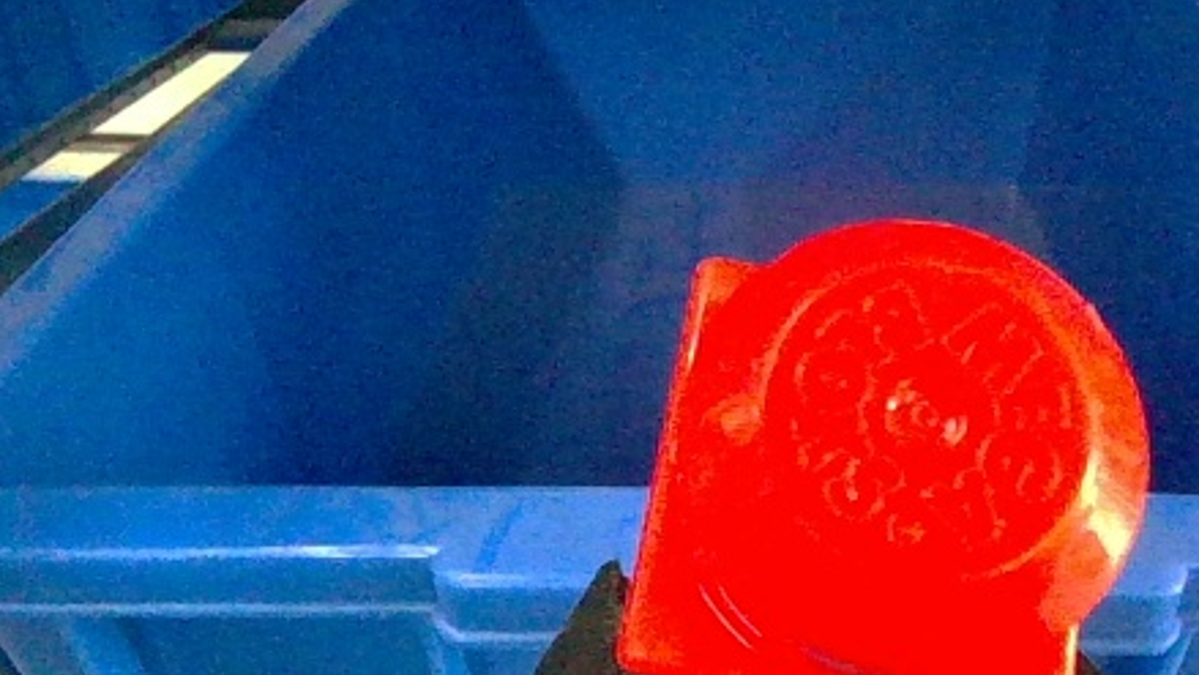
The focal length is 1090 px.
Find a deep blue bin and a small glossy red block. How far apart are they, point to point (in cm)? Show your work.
Deep blue bin: at (345, 572), depth: about 17.9 cm
Small glossy red block: at (902, 476), depth: about 6.8 cm
Gap in the image plane: about 7.8 cm
Depth gap = 17.9 - 6.8 = 11.1 cm
Straight-line distance = sqrt(gap in the image plane^2 + depth gap^2) = sqrt(7.8^2 + 11.1^2) = 13.6 cm
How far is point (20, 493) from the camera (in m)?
0.190
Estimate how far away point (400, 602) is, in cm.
18.3
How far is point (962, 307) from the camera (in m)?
0.072
